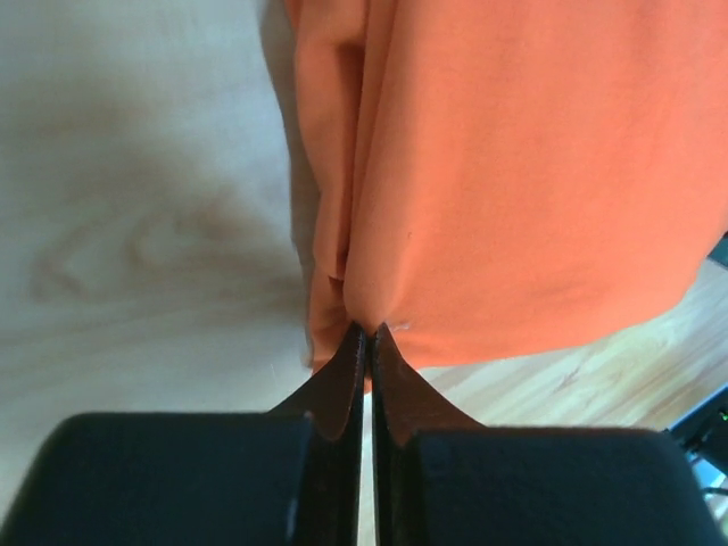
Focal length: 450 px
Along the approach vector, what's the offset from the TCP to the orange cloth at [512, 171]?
4.0 centimetres
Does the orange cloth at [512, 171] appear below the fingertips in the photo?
no
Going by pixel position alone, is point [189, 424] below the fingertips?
yes
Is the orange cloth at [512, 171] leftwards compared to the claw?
no
